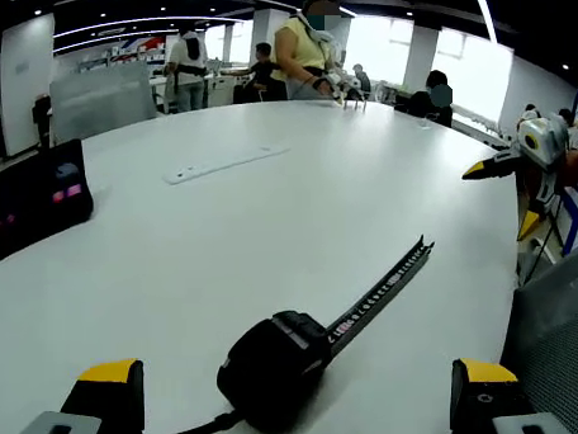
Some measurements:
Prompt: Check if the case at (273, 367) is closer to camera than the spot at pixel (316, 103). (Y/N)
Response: Y

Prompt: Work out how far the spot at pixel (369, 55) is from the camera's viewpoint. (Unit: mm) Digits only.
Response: 5158

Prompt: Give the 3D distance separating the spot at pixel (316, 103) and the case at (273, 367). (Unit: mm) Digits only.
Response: 1517

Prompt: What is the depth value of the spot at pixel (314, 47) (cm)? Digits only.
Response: 142.0

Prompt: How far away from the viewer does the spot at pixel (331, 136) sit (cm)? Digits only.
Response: 86.4

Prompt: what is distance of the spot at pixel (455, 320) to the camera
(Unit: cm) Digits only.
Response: 26.7

